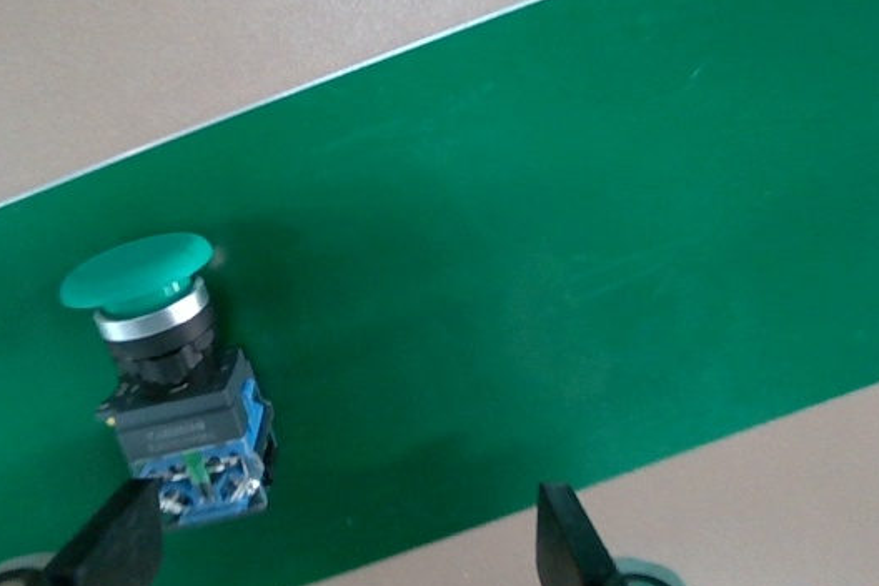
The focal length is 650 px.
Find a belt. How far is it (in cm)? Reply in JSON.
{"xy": [610, 230], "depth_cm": 19.3}
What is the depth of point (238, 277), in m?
0.19
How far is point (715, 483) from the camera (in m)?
0.29
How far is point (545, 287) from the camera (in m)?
0.20
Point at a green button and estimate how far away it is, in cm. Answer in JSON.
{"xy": [168, 363], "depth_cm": 17.1}
